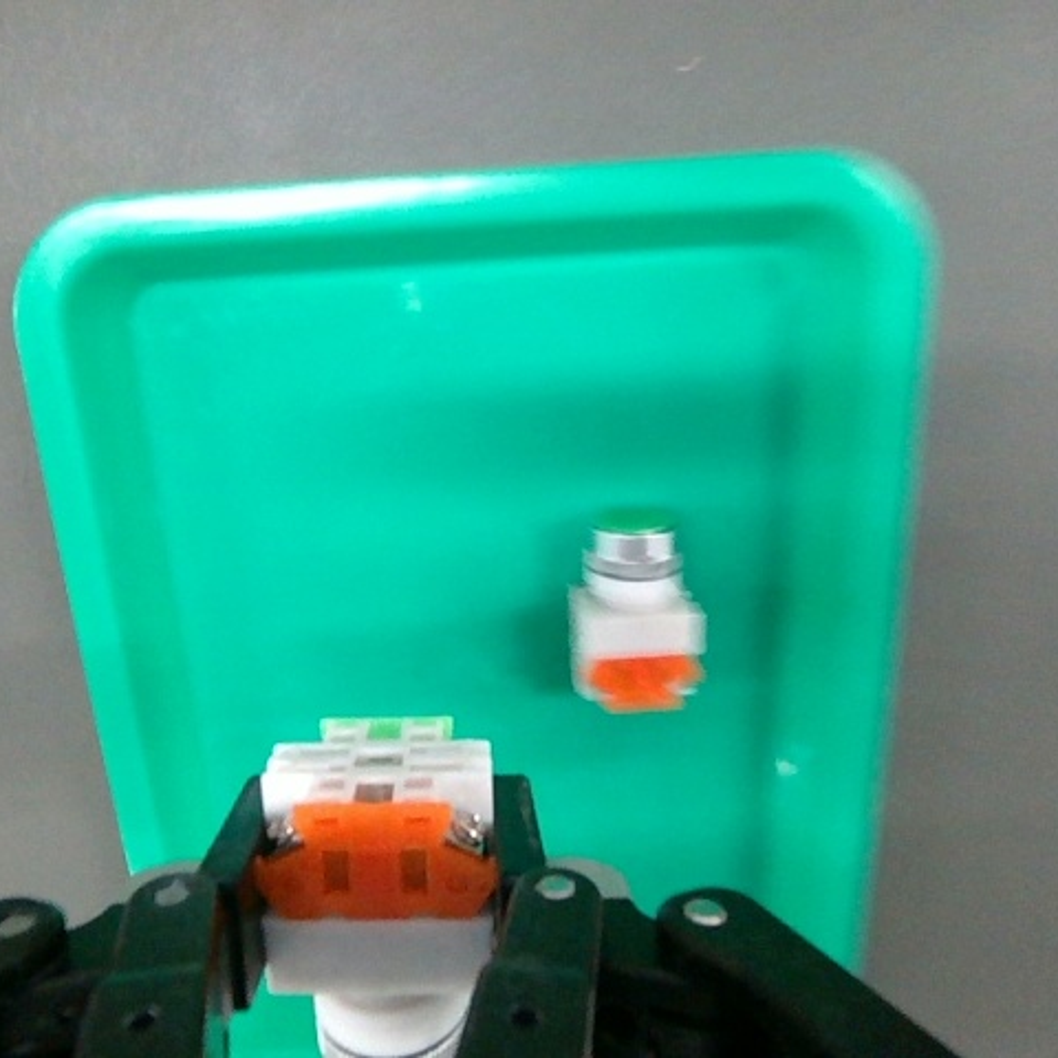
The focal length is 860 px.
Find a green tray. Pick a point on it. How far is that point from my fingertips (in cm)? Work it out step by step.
Where the fingertips would meet: at (389, 861), depth ≈ 16.4 cm
Green tray: at (344, 413), depth ≈ 27.9 cm
Forward = object depth - fingertip depth = 27.9 - 16.4 = 11.5 cm
Right of the fingertips ≈ -2.2 cm
Down from the fingertips ≈ -10.3 cm
Distance = √(forward² + right² + down²) = √(11.5² + (-2.2)² + (-10.3)²) = 15.6 cm
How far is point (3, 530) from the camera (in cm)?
29.4
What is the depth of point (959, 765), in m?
0.32
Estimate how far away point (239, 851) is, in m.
0.13
